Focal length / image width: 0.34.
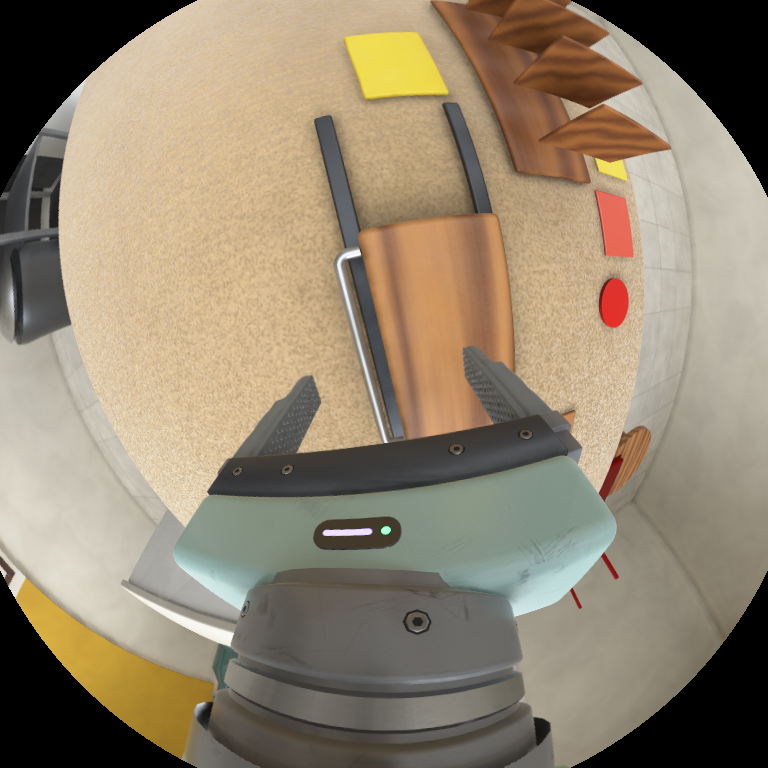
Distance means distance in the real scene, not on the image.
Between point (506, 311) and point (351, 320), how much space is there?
0.469ft

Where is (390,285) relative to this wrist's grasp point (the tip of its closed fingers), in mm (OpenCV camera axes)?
(2, -76, 18)

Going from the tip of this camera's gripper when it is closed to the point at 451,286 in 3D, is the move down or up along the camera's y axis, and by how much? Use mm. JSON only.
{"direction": "up", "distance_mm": 78}

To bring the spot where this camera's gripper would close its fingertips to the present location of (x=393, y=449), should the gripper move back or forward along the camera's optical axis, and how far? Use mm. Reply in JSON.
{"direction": "back", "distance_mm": 113}

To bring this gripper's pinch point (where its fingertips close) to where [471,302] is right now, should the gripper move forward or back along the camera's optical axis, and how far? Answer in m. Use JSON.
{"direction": "forward", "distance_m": 0.027}

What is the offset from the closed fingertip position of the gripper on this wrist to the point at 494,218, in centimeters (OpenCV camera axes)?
(9.5, -14.1, -0.5)

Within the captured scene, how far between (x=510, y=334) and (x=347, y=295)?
157 millimetres

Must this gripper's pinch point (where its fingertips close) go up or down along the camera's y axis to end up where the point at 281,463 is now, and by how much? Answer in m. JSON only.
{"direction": "down", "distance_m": 0.031}

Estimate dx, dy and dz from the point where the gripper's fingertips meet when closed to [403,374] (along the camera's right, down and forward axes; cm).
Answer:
(1.5, -0.3, 5.1)

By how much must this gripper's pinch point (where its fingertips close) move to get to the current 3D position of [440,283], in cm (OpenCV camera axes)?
(4.5, -8.0, 1.9)

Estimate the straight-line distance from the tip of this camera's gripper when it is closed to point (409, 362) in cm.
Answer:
5.3

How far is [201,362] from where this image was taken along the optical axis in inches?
9.76

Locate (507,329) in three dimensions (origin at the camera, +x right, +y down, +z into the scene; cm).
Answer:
(11.8, -5.2, 22.4)

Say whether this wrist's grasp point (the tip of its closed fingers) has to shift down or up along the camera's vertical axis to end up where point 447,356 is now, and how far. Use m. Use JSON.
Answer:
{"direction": "up", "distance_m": 0.020}

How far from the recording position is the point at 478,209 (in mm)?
194

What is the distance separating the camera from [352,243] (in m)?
0.204

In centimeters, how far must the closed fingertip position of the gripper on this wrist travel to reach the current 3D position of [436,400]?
8.3

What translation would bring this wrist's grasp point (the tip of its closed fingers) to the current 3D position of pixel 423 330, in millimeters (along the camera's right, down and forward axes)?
(31, -41, 35)

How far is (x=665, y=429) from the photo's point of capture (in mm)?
1431

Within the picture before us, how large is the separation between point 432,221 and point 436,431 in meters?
0.204
